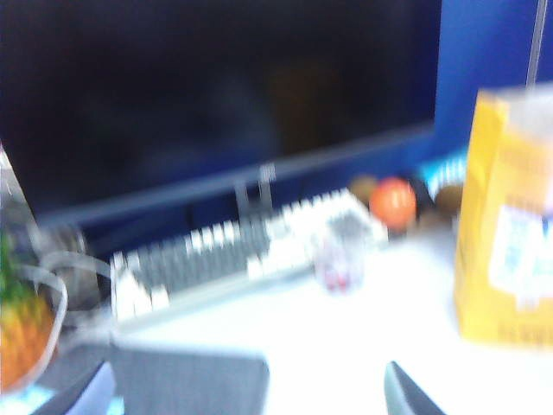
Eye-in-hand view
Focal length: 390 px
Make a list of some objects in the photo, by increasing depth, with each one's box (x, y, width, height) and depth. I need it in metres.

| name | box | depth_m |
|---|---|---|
| yellow cardboard box | [454, 84, 99, 261] | 0.413 |
| black mouse pad | [38, 345, 231, 70] | 0.438 |
| orange pineapple toy | [0, 233, 54, 160] | 0.458 |
| black computer monitor | [0, 0, 440, 223] | 0.468 |
| white cable | [11, 265, 57, 126] | 0.506 |
| white cable | [40, 251, 71, 27] | 0.544 |
| white and gray keyboard | [111, 189, 276, 140] | 0.614 |
| orange ball | [369, 177, 47, 55] | 0.653 |
| brown round object | [435, 184, 28, 32] | 0.674 |
| brown round object | [348, 176, 30, 29] | 0.749 |

